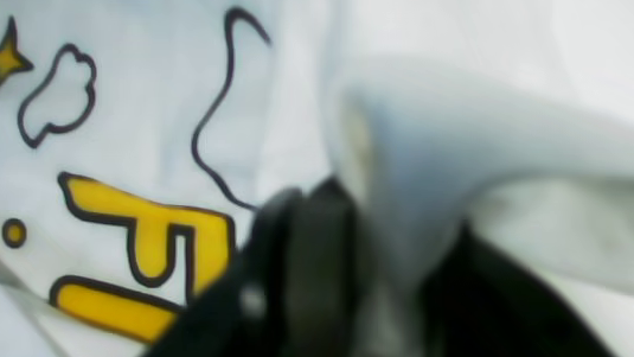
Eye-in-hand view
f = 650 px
the surface at (503, 294) z distance from camera - 9 cm
depth at the surface at (119, 78) - 25 cm
the surface at (138, 23) minus the surface at (613, 36) depth - 7 cm
the surface at (21, 158) camera range - 26 cm
the surface at (72, 345) camera distance - 23 cm
camera depth of the surface at (181, 107) - 23 cm
